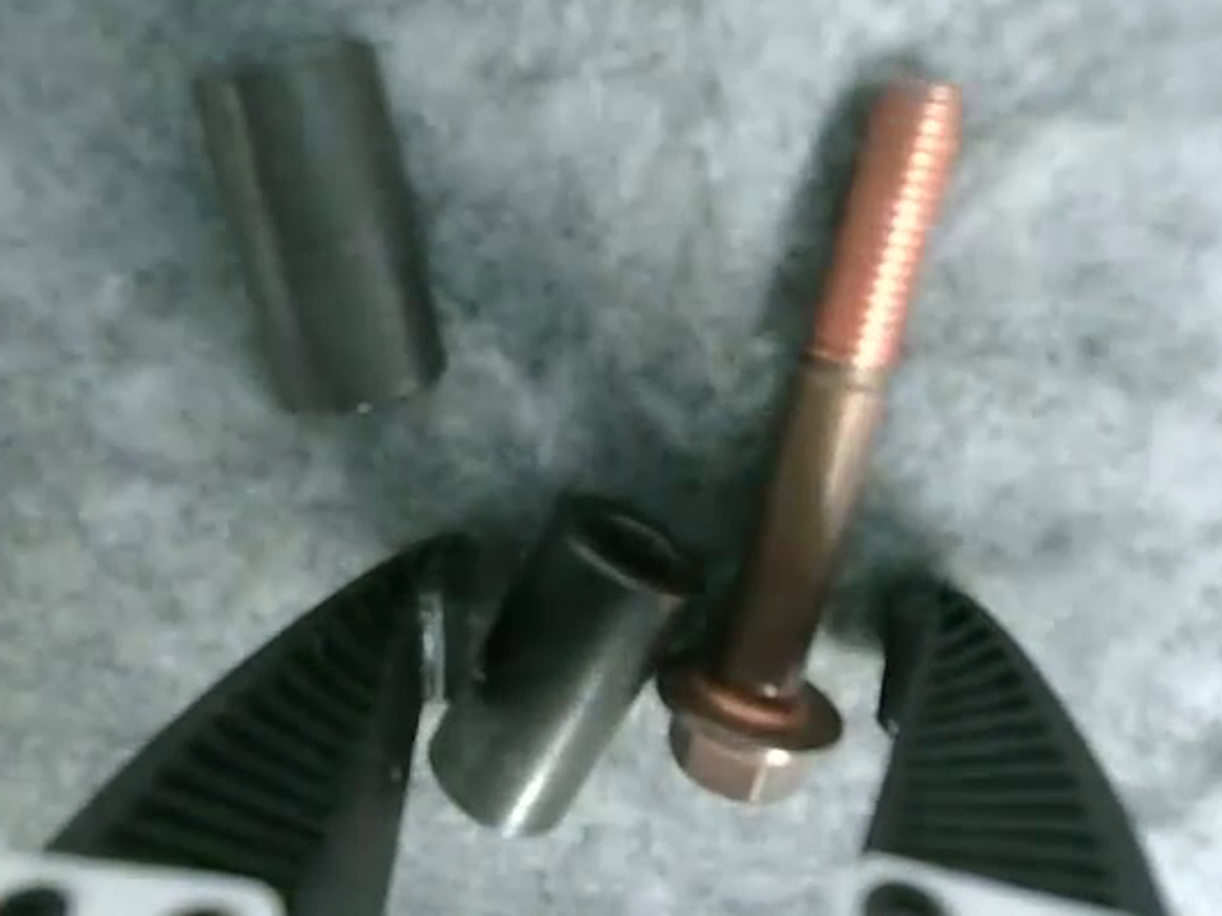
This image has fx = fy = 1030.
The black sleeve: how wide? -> I'd say 0.018 meters.
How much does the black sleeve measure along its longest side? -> It comes to about 0.040 meters.
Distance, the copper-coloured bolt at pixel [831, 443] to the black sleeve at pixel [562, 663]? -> Roughly 0.039 meters in a straight line.
